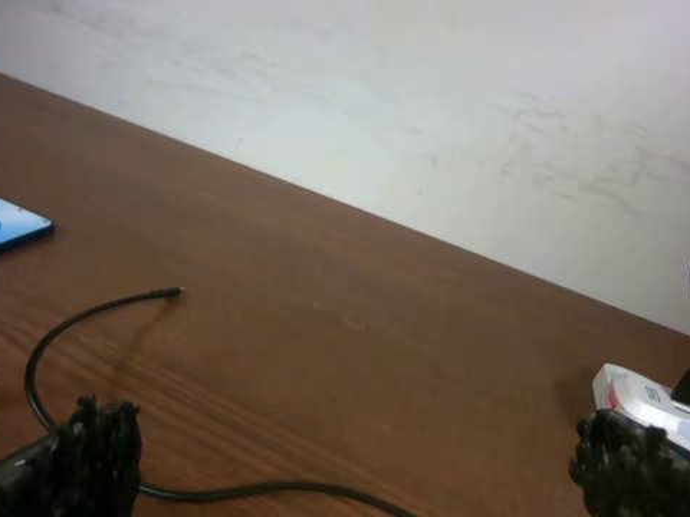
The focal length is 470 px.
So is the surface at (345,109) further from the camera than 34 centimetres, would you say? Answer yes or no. Yes
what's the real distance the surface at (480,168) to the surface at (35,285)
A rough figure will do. My estimate is 48 centimetres.
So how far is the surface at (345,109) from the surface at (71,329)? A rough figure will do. About 41 centimetres apart.
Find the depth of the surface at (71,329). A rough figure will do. 33 centimetres or so.
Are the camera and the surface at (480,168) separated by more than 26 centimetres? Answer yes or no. Yes
